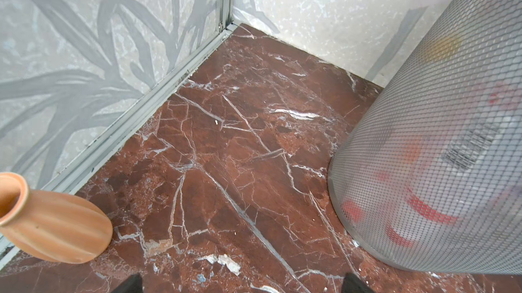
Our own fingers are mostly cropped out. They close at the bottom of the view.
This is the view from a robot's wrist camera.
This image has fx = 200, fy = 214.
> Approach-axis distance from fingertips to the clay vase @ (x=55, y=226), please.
About 0.070 metres along the axis.
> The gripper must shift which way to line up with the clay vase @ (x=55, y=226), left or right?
Confirmed: left.
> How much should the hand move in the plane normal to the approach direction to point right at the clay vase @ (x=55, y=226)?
Move 0.152 metres to the left and 0.024 metres down.
